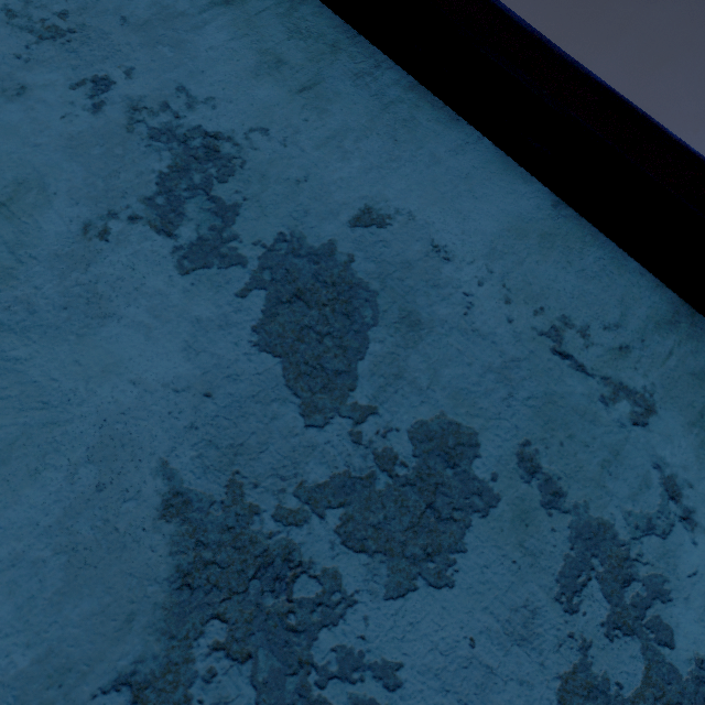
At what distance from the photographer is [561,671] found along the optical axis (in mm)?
546

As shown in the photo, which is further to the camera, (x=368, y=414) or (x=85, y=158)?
(x=85, y=158)

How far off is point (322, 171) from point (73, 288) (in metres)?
0.54

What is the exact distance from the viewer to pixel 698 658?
0.57 metres

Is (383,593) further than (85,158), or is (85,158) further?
(85,158)

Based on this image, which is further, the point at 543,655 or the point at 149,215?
the point at 149,215

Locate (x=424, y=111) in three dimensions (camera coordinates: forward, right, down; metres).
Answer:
(0.85, 0.17, -0.58)

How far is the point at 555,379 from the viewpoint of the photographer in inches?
27.1

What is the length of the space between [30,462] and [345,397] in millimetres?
503

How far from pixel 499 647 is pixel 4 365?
3.00 feet

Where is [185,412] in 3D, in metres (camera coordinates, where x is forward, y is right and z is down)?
(0.59, -0.28, 0.10)

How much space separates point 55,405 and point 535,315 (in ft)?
2.92

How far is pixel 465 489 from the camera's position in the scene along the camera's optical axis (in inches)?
24.0

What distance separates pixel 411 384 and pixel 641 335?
1.69 ft

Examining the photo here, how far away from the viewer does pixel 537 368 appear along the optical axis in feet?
2.27

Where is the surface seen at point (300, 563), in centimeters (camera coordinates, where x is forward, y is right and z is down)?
(55, -8, 33)

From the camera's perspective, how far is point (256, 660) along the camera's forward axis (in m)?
0.51

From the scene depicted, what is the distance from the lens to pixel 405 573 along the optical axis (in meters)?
0.56

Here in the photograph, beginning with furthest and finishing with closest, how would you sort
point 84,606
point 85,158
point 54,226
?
1. point 85,158
2. point 54,226
3. point 84,606

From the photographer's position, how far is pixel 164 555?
20.9 inches

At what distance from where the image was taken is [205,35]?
2.77ft

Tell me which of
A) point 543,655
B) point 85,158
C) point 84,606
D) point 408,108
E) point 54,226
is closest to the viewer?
point 84,606

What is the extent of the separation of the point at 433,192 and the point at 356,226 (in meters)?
0.20
